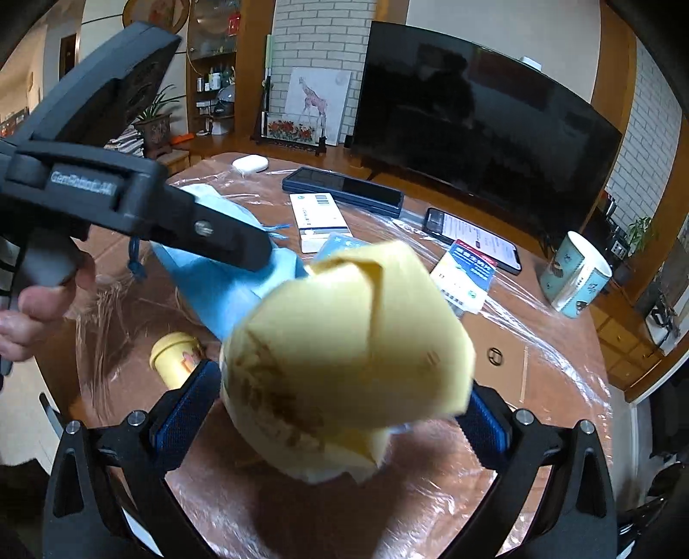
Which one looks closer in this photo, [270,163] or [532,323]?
[532,323]

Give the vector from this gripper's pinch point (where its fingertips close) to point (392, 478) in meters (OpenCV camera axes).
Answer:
(0.037, 0.081, 0.004)

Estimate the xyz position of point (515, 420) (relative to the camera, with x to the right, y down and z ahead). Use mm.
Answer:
(57, 41, 61)

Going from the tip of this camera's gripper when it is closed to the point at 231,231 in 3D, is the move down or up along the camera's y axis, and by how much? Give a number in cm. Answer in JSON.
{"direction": "up", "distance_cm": 5.8}

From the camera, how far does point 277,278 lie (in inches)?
4.66

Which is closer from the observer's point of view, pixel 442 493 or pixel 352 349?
pixel 352 349

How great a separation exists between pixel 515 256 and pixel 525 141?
3.115 ft

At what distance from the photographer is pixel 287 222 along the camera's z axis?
298mm

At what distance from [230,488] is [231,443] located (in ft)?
0.101

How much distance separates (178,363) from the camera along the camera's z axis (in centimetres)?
13.6

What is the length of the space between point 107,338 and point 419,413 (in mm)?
237

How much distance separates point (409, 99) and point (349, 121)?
60.0 centimetres

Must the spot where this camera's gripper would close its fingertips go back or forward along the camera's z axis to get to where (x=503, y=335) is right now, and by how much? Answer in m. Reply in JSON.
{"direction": "forward", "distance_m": 0.032}

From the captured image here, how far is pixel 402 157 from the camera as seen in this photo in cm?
109.7

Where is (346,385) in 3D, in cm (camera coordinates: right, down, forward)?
(0.4, 2.7, 7.4)

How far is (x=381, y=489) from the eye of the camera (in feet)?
0.421

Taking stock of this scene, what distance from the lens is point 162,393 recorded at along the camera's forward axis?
15.0 cm

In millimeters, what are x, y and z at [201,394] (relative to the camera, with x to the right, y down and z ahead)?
(-51, 40, 89)

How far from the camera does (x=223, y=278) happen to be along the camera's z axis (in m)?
0.116

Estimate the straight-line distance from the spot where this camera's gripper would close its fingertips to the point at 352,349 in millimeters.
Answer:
61

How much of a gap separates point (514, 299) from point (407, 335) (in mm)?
271

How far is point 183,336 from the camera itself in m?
0.146

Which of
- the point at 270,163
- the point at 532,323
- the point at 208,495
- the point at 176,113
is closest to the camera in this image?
the point at 208,495

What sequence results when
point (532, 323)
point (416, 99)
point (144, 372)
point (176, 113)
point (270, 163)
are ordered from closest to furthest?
point (144, 372)
point (532, 323)
point (270, 163)
point (416, 99)
point (176, 113)

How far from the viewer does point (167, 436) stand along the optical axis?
2.37 inches

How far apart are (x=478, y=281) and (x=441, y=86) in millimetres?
1090

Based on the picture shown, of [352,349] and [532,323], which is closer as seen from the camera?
[352,349]
